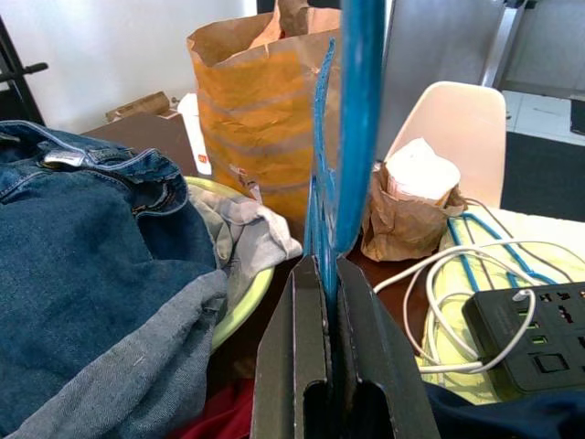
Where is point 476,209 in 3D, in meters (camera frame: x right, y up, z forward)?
(0.262, 0.006, 0.526)

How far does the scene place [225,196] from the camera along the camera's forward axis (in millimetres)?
459

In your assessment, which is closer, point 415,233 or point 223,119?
point 223,119

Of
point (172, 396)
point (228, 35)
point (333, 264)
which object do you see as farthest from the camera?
point (228, 35)

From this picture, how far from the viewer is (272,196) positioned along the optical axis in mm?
426

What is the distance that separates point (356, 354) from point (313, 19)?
483mm

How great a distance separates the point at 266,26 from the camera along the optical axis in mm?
497

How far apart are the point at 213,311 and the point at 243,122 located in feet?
0.651

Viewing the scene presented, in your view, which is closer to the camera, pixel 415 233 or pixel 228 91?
pixel 228 91

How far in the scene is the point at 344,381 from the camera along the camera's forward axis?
6.8 centimetres

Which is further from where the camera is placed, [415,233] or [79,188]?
[415,233]

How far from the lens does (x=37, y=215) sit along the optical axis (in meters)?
0.269

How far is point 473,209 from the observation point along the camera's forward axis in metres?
0.525

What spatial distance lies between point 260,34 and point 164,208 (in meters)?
0.277

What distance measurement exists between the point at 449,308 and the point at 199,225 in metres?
0.288

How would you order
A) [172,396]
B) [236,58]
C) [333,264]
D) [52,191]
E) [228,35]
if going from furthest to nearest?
[228,35], [236,58], [52,191], [172,396], [333,264]

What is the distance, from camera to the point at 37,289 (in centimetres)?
23.4

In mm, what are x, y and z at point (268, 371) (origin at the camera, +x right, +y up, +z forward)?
(-5, -29, 67)

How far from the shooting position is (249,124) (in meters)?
0.380

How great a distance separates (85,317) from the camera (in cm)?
23.9

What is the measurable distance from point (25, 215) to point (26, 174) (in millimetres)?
56

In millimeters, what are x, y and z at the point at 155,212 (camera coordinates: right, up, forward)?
(-137, 1, 363)
